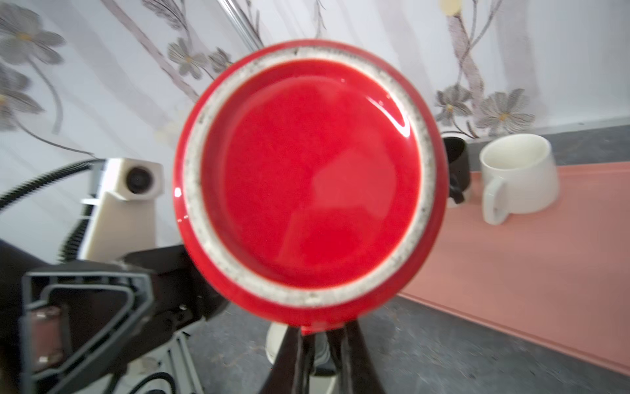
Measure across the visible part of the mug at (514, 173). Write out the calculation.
Actual span ≈ 11.7 cm
Edges: (506, 136), (524, 213)
Span in pixels = √((524 − 506)² + (213 − 136)²) = 79 px
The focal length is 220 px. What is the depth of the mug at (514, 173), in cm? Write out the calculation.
Depth = focal length × actual span ÷ span in pixels = 220 × 11.7 ÷ 79 = 32.6 cm
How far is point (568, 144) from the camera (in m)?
0.391
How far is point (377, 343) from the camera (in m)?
0.339
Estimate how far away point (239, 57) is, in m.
0.723
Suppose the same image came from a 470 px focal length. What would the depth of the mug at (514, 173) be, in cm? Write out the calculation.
Depth = focal length × actual span ÷ span in pixels = 470 × 11.7 ÷ 79 = 69.6 cm
